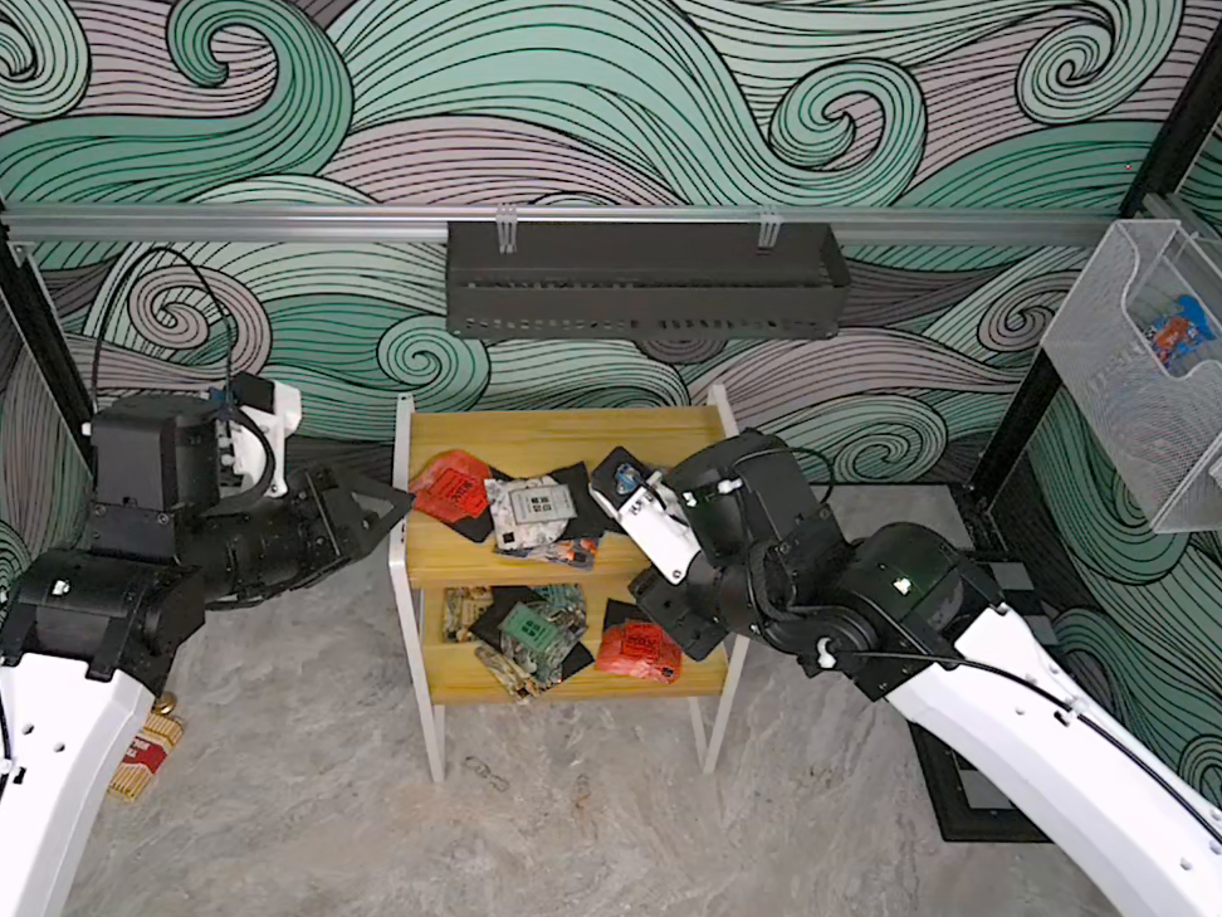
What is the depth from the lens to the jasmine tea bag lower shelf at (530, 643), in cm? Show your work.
Opposite edges: (475, 643), (586, 643)
Physical size ≈ 10.6 cm
Apparent size = 586 - 475 = 111 px
Focal length ≈ 910 px
Distance from the camera = focal length * physical size / apparent size = 910 * 10.6 / 111 = 86.9 cm
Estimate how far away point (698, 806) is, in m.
0.94
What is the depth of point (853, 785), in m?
0.96
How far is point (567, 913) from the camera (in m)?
0.87
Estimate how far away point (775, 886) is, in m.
0.89
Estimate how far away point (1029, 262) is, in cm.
103.0
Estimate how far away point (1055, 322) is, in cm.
96.2
